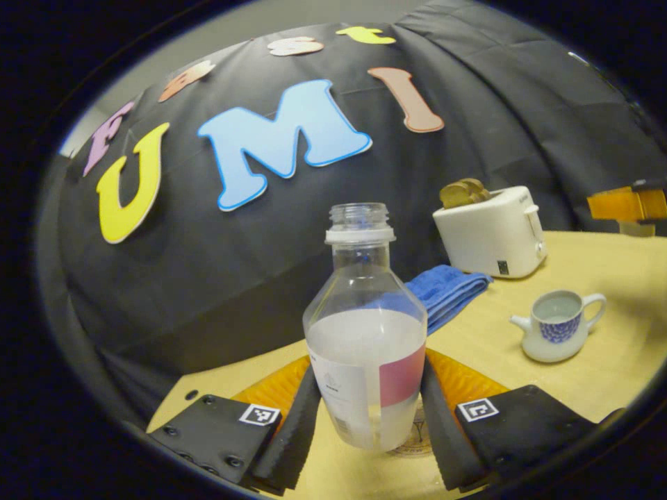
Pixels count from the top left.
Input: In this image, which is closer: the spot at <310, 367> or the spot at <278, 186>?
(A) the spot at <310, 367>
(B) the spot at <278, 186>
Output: (A)
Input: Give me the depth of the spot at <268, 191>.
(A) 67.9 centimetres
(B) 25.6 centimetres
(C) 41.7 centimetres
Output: (C)
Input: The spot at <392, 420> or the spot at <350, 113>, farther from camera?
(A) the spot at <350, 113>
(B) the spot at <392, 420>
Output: (A)
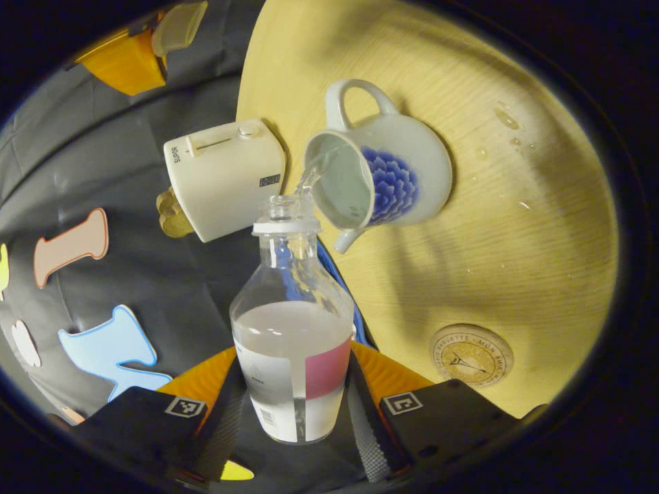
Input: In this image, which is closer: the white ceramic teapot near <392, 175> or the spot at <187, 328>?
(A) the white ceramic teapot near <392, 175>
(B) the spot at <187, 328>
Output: (A)
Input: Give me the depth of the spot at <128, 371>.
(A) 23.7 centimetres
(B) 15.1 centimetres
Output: (A)
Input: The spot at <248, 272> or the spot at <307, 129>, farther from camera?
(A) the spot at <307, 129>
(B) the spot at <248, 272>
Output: (B)
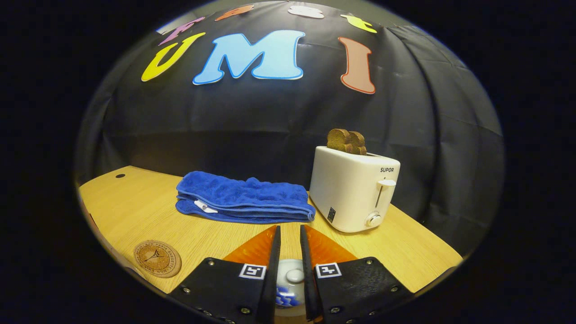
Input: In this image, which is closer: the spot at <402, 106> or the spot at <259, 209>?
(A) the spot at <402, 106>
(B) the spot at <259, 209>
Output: (B)
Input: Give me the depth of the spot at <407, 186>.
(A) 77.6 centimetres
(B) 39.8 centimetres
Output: (B)
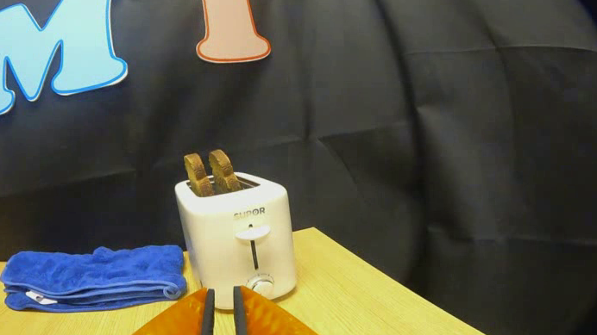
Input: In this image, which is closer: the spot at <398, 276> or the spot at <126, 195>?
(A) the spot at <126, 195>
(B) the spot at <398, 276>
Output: (A)
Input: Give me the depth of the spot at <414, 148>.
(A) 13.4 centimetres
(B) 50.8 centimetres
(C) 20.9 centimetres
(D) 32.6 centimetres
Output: (B)
